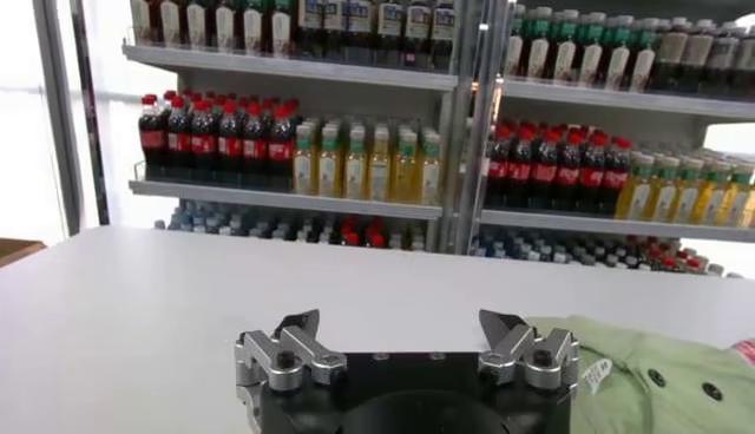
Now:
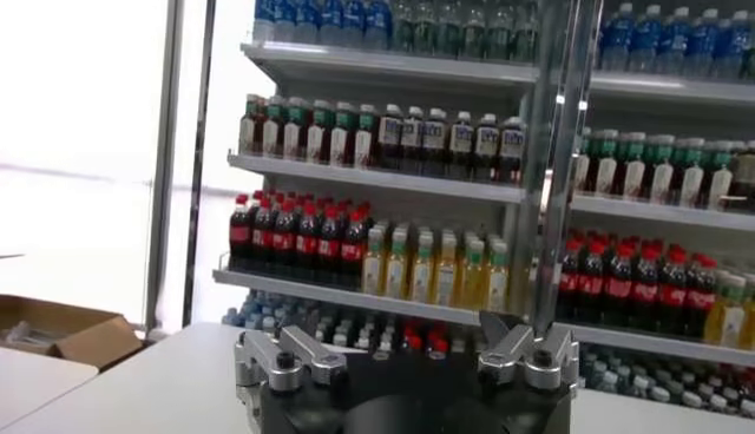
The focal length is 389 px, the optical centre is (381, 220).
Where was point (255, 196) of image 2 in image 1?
[166, 96]
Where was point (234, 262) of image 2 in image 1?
[151, 170]
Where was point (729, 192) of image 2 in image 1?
[650, 73]
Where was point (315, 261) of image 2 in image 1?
[241, 163]
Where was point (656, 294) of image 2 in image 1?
[578, 176]
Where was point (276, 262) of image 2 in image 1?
[198, 167]
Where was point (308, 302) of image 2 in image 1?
[241, 208]
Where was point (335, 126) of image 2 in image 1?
[247, 8]
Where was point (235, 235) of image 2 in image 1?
[147, 140]
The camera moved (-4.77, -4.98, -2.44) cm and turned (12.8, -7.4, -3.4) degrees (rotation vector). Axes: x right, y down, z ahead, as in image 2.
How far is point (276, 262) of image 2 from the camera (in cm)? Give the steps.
Match in image 1: (198, 167)
Lens distortion: small
With the camera's turn undone = (198, 167) rotated by (-12.8, 7.4, 3.4) degrees = (258, 246)
Shift in x = 258 - 276 = -18 px
Pixels from centre = 258 - 381 = -123 px
Depth = (focal length × move right - pixels from centre × move ahead) / shift = (389 × (-4.77) - (-123) × (-2.44)) / (-18) = (-1855.53 - 300.12) / (-18) = -2155.65 / (-18) = 119.8 cm
